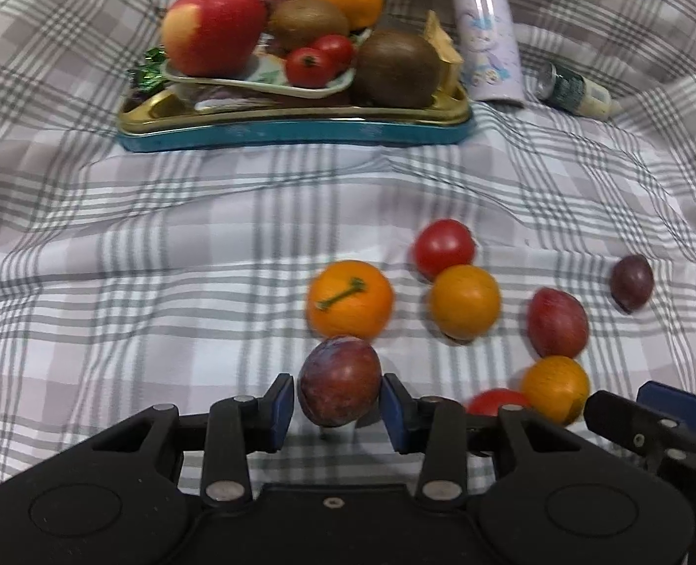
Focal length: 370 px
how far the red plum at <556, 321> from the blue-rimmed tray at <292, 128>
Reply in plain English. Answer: ~22.4 centimeters
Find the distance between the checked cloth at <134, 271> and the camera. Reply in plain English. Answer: I'd estimate 19.6 centimeters.
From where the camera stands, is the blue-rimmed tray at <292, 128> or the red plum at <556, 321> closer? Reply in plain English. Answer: That would be the red plum.
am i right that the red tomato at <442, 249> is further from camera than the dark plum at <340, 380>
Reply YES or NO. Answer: YES
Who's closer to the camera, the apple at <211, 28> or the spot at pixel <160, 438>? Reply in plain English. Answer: The spot at pixel <160, 438> is closest.
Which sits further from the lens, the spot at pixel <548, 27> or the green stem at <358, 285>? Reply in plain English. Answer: I'd go with the spot at pixel <548, 27>.
